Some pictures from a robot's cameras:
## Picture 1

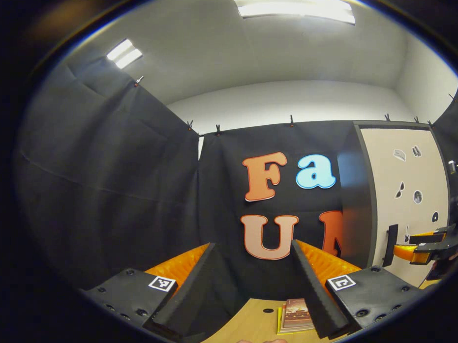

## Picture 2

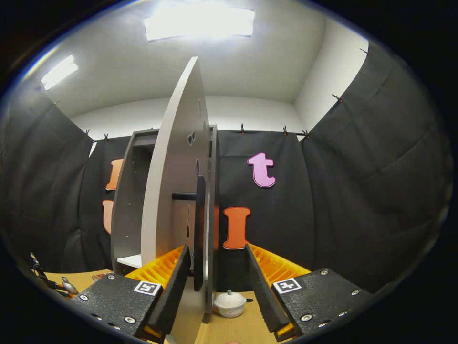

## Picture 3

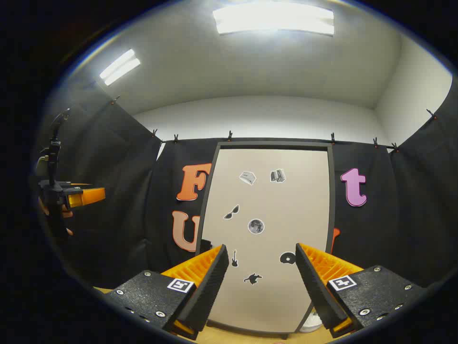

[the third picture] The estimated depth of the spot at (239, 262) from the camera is 35.8 centimetres.
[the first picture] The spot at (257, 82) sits 206.8 centimetres from the camera.
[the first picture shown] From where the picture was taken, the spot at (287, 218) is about 74.1 centimetres away.
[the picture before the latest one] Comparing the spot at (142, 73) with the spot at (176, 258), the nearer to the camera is the spot at (176, 258).
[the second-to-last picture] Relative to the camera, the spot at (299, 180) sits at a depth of 92.6 centimetres.
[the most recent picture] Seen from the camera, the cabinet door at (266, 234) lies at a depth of 36.6 centimetres.
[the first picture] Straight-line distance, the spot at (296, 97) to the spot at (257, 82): 70.2 centimetres.
